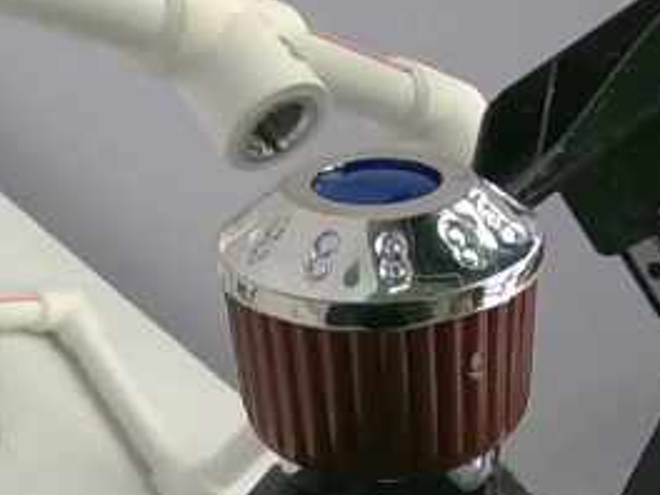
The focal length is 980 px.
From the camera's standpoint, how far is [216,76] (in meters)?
0.304

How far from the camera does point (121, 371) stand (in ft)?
2.519

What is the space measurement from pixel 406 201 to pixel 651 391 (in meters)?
0.775

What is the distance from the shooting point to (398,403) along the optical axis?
0.364 feet

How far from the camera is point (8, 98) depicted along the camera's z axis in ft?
3.020

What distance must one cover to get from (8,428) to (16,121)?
0.342 m

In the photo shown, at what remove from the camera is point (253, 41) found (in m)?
0.307

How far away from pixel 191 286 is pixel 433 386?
83.3 centimetres

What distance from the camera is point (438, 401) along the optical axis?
0.113 meters

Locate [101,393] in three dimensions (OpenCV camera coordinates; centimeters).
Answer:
(-17.6, 11.4, 76.7)

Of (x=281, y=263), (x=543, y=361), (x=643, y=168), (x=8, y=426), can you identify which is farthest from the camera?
(x=543, y=361)

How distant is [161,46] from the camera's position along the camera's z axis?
30.0 centimetres

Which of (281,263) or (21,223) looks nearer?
(281,263)

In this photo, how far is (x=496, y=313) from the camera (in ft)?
0.370

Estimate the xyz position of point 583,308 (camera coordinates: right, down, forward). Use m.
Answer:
(0.217, 0.052, 0.826)

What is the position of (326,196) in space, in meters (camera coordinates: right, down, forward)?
(0.000, -0.006, 0.122)

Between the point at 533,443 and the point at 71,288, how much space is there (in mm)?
433

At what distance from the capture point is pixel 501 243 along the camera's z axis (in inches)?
4.57

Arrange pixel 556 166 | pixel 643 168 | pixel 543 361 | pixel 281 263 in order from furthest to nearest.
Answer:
pixel 543 361, pixel 643 168, pixel 556 166, pixel 281 263

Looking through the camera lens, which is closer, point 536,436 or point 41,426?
point 41,426

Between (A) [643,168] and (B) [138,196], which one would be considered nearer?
(A) [643,168]

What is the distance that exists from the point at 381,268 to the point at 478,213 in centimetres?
1.6

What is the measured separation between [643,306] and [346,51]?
0.519m
